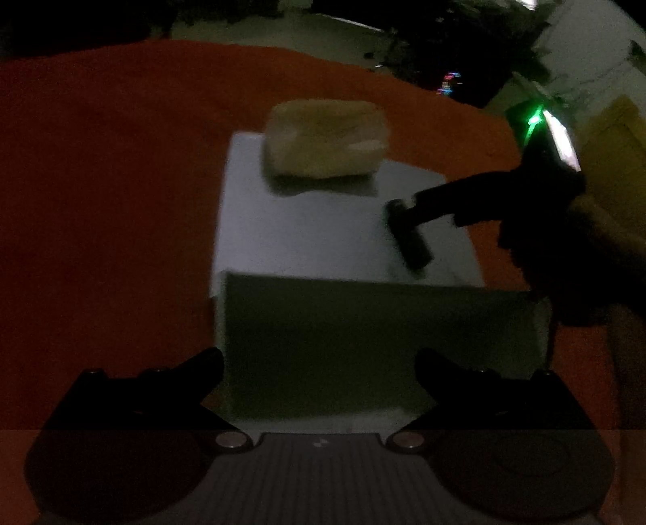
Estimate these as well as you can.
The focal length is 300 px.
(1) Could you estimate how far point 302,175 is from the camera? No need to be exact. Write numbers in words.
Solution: Three hundred fifty-three millimetres.
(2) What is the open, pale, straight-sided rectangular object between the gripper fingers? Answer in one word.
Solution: Box
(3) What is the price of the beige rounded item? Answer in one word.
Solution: Unknown
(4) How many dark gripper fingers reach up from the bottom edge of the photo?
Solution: There are two dark gripper fingers.
